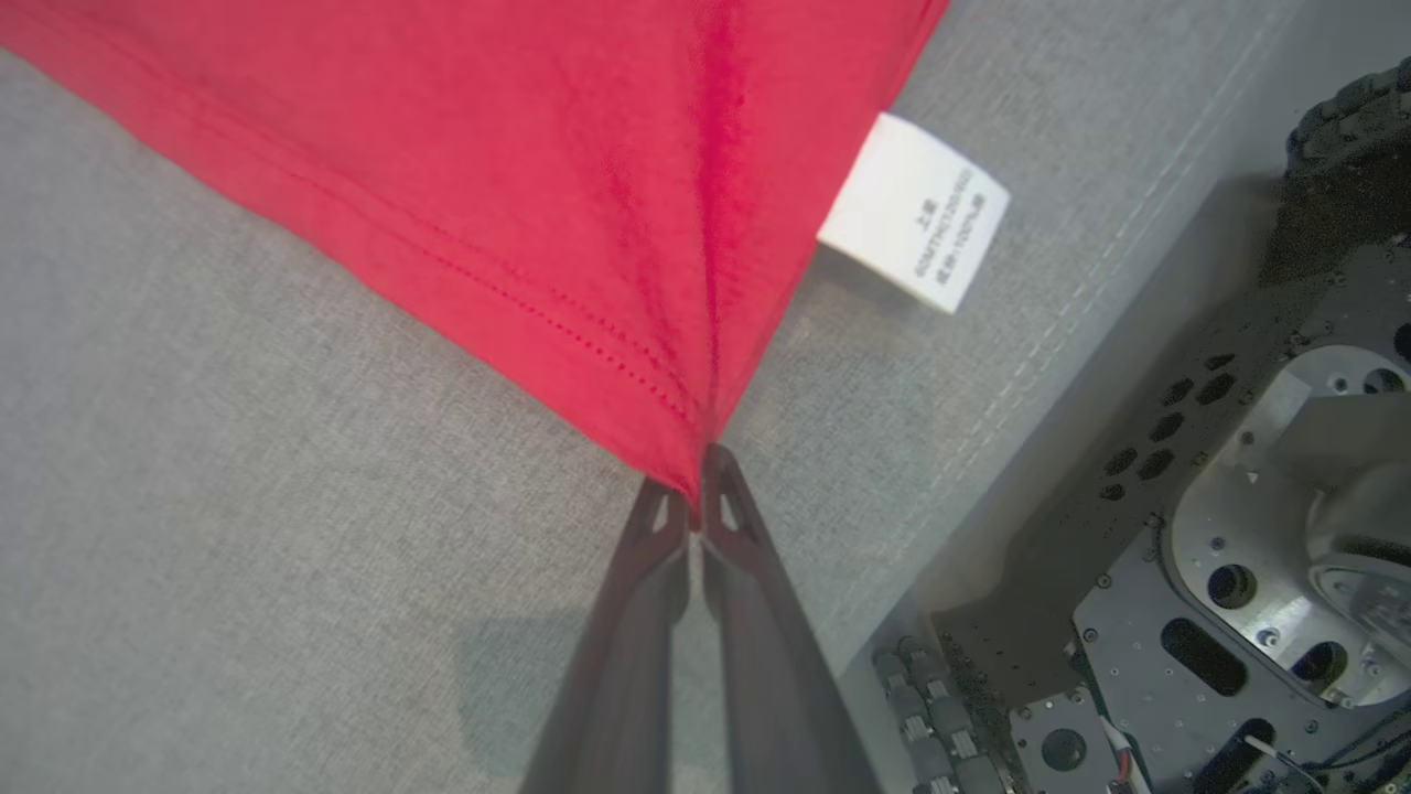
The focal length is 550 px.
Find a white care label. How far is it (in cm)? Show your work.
Location: (914, 208)
Edge pixels: (849, 177), (987, 250)
Size in pixels = sqrt((987 - 849)^2 + (250 - 177)^2) = 156 px
True size ≈ 2.9 cm
Distance from the camera = focal length * true size / size in pixels = 550 * 2.9 / 156 = 10.2 cm
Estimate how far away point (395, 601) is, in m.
0.131
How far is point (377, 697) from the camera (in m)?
0.132
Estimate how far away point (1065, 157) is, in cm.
12.2
